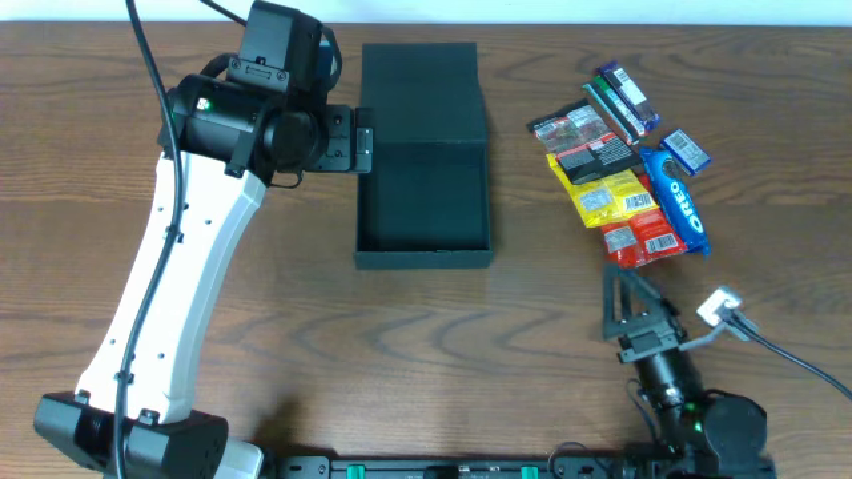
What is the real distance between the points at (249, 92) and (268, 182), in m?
0.071
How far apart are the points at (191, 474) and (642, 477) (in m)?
0.488
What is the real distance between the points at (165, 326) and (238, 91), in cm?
17.1
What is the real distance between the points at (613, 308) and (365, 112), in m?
0.323
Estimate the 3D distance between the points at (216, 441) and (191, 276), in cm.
14.5
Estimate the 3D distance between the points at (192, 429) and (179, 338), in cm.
6.4
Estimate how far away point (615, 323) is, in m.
0.615
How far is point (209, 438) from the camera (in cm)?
45.3
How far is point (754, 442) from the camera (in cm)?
54.0
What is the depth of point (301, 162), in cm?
58.1
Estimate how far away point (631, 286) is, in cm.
62.2
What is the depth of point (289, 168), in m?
0.610
